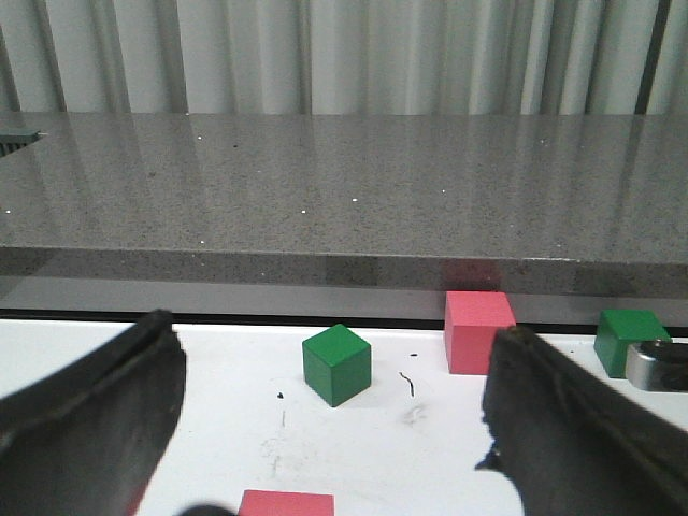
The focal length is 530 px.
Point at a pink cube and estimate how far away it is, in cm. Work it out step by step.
Position in the image: (474, 314)
Edge pixels: (479, 291), (479, 373)
Size in the image = 373 - 291 = 82 px
True size ≈ 8.1 cm
Depth = focal length * true size / size in the image = 530 * 8.1 / 82 = 52.4 cm
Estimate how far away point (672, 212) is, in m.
0.644
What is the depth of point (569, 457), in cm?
8.2
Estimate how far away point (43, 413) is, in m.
0.067
